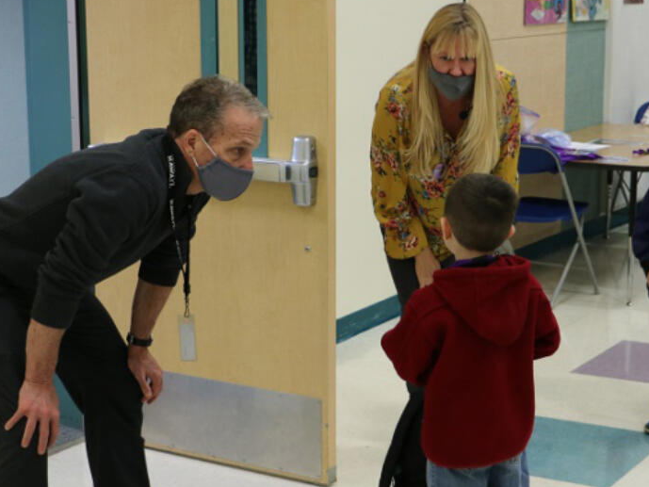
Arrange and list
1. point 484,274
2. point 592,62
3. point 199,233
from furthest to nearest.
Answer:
point 592,62 → point 199,233 → point 484,274

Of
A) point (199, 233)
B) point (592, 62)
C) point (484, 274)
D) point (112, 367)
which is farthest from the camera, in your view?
point (592, 62)

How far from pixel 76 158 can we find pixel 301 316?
3.88 feet

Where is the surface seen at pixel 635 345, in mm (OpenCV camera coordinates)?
(1469, 481, 5809)

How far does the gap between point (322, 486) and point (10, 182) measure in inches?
68.5

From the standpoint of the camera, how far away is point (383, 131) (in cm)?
372

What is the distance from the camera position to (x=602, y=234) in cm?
843

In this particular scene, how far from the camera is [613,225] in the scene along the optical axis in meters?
8.67

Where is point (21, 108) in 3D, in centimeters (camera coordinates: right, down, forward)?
(-114, -51, 467)

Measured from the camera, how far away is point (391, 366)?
553cm

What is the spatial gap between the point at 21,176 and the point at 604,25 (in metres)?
4.67

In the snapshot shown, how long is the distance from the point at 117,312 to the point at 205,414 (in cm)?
52

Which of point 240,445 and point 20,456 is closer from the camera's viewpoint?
point 20,456

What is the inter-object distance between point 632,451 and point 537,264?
321cm

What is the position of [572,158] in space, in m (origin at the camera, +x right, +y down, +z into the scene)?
(1.33, -0.46, 6.63)

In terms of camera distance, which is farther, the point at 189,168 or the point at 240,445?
the point at 240,445

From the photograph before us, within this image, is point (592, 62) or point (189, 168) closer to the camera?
point (189, 168)

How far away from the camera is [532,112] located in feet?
22.5

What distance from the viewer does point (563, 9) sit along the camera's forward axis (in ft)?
24.7

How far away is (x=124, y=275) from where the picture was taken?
4.41 meters

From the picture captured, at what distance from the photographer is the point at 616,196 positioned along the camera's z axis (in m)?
8.18

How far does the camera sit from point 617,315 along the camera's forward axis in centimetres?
638

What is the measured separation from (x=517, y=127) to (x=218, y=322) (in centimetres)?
121
